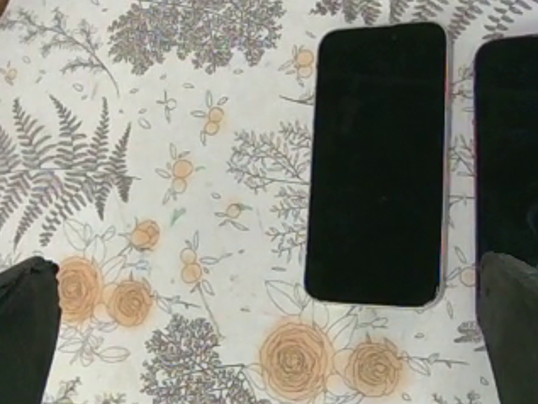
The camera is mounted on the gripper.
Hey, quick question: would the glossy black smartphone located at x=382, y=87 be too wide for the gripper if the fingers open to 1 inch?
yes
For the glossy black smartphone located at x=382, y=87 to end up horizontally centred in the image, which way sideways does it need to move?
left
